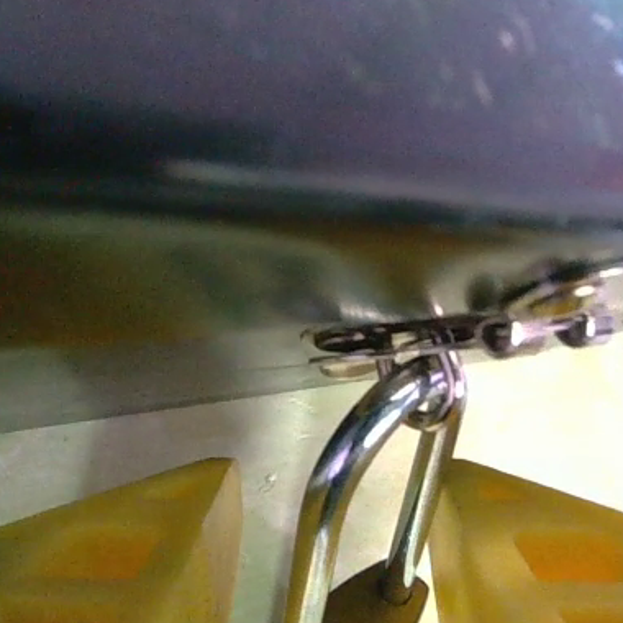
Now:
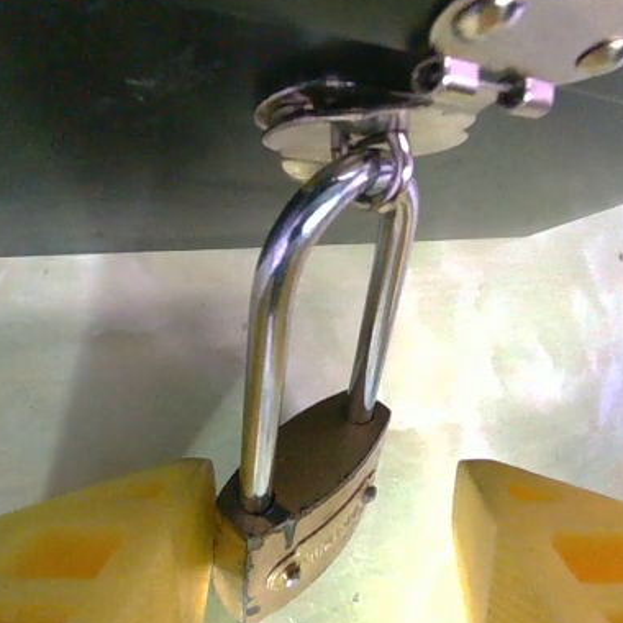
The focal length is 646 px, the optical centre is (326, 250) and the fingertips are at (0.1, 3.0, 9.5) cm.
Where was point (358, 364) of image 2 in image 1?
[396, 545]
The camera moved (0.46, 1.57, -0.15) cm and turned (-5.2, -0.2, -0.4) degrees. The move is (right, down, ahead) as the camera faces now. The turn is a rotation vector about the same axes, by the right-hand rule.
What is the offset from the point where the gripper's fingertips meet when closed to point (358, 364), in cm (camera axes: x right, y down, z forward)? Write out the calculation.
Same point in image 1: (396, 545)
Lens distortion: small
With the camera's turn undone = (396, 545) rotated by (5.2, 0.2, 0.4) degrees = (394, 477)
Parallax in y = 477 − 364 = 113 px
Pixels from centre = 477 − 250 = 227 px
Depth = (focal length × move down − pixels from centre × move ahead) ÷ parallax = (646 × 1.57 − 227 × (-0.15)) ÷ 113 = (1014.22 − (-34.05)) ÷ 113 = 1048.27 ÷ 113 = 9.3 cm
Right of the camera = (x − centre x) × depth ÷ focal length = (358 − 326) × 9.3 ÷ 646 = 0.5 cm
Down from the camera = (y − centre y) × depth ÷ focal length = (364 − 250) × 9.3 ÷ 646 = 1.6 cm
From the fingertips = (right, down, depth) − fingertips = (0.5, 1.6, 9.3) − (0.1, 3.0, 9.5) = (0.4, -1.4, -0.2) cm
Would the fingertips close on that exact spot? maybe
